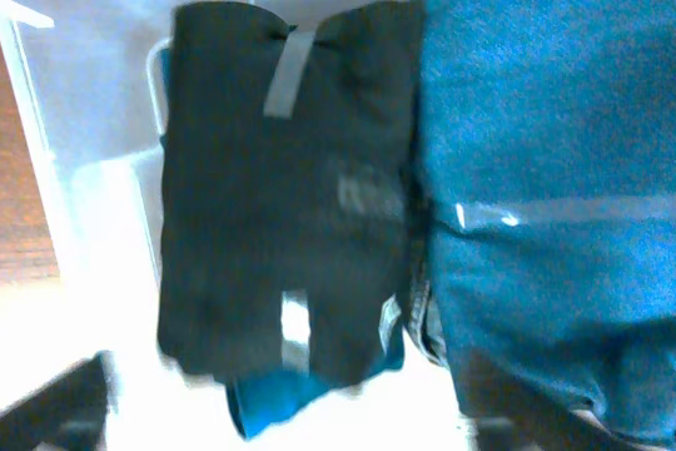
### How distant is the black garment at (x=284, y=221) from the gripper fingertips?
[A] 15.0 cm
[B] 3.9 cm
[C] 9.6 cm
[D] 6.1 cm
[C] 9.6 cm

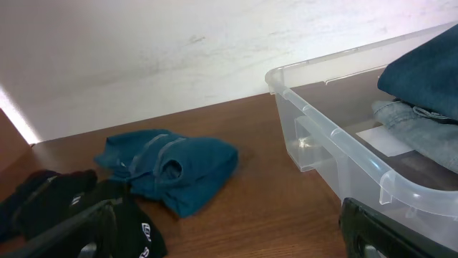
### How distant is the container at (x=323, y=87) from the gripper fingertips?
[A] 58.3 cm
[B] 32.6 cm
[B] 32.6 cm

